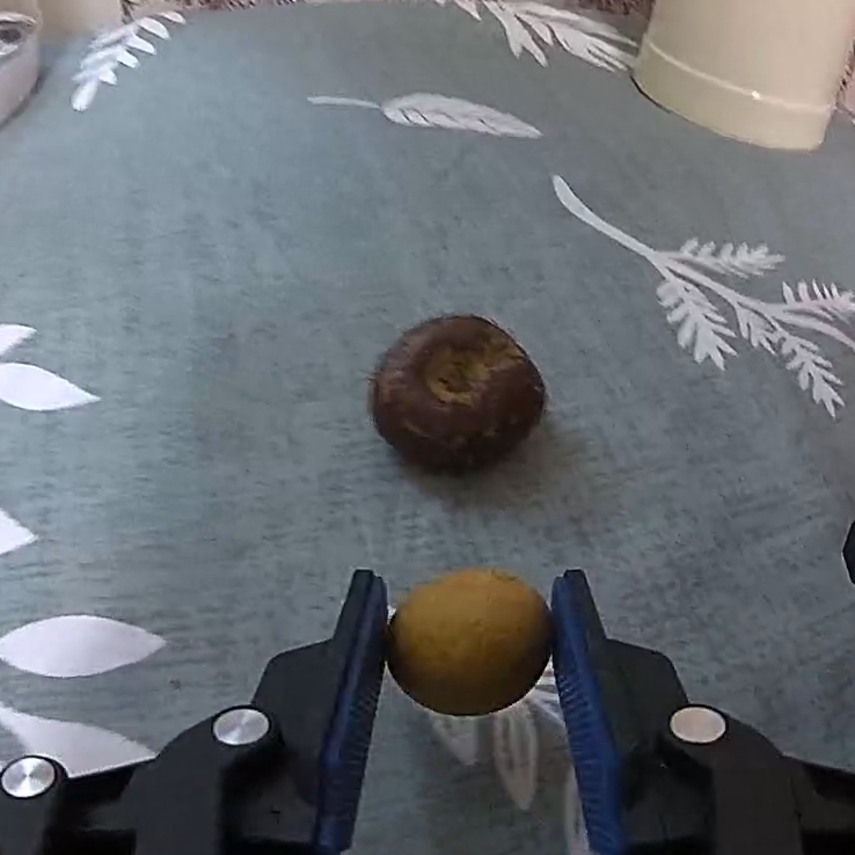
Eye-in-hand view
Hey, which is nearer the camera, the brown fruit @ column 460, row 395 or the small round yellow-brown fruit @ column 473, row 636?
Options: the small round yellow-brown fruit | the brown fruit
the small round yellow-brown fruit
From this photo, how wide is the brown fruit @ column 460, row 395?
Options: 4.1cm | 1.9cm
4.1cm
